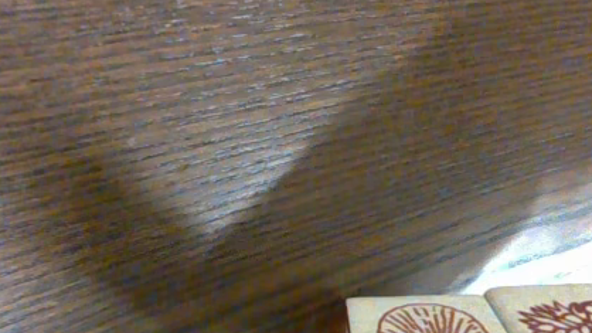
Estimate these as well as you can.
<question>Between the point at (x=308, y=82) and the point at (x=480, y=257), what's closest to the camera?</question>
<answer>The point at (x=308, y=82) is closer to the camera.</answer>
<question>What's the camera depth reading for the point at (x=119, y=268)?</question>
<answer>7.6 cm from the camera.</answer>
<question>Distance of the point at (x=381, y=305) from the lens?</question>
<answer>Roughly 9.3 cm.</answer>
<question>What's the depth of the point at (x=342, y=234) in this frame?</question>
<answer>It's 9.6 cm away.</answer>
